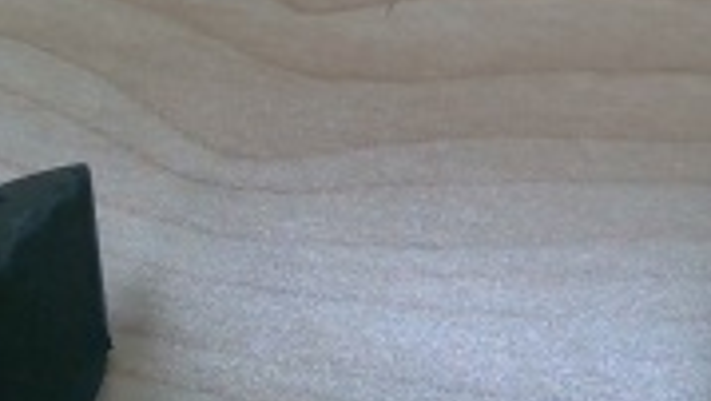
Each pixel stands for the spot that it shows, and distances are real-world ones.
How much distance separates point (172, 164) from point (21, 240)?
41 mm

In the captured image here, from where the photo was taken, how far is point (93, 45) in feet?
0.402

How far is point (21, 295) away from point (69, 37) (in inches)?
2.38

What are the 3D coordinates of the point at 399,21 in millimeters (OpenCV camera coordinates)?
(6, -26, 122)

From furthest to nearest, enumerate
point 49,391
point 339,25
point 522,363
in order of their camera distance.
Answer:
point 339,25
point 522,363
point 49,391

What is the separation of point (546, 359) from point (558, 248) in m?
0.014

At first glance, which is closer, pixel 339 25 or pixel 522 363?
pixel 522 363

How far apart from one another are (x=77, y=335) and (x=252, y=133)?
0.040m

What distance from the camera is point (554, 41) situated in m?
0.120

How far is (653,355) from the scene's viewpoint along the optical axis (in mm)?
101

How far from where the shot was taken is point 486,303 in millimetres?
104

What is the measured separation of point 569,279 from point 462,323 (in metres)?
0.014

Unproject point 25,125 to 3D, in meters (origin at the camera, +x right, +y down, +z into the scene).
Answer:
(-0.044, -0.010, 0.117)

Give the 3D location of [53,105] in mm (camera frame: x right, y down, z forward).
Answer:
(-41, -13, 118)

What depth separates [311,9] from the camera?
124 mm

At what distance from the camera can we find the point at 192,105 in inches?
4.63

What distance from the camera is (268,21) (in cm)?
12.3

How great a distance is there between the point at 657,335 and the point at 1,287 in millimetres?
72

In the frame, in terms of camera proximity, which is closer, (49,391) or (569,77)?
(49,391)

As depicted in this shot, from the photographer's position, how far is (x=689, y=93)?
116mm

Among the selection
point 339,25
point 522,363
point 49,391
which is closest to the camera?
point 49,391

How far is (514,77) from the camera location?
0.118 meters
